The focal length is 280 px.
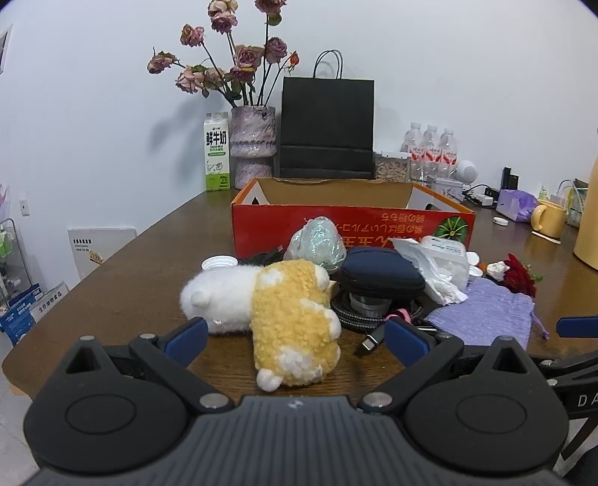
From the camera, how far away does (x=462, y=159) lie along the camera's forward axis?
81.2 cm

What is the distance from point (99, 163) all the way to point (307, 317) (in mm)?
1105

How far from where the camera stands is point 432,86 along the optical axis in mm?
723

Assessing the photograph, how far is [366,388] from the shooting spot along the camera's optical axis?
172 mm

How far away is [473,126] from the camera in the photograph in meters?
0.760

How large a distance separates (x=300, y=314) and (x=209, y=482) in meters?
0.135

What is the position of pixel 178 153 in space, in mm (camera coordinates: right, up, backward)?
(-401, 325, -846)

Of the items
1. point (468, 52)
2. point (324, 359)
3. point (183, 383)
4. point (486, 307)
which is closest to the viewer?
point (183, 383)

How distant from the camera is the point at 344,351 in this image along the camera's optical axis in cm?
20.8

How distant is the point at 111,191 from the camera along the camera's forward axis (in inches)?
35.43

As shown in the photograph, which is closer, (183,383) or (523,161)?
(183,383)

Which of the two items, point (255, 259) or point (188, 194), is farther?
point (188, 194)

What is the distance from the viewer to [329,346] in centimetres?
16.5

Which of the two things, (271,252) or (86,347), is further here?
(271,252)

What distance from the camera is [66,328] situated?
201mm

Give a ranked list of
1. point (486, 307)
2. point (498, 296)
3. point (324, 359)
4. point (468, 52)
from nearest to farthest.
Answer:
point (324, 359)
point (486, 307)
point (498, 296)
point (468, 52)

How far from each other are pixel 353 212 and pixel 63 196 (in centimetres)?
126.7

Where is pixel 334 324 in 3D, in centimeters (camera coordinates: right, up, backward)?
(2.3, -4.5, -16.7)

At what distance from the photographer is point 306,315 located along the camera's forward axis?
0.167m

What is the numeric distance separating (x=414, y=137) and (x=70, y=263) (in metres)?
1.554

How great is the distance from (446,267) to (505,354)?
203mm

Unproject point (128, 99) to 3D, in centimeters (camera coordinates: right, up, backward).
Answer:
(-60.8, 54.3, -76.4)

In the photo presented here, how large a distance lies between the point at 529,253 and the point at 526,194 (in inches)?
14.07
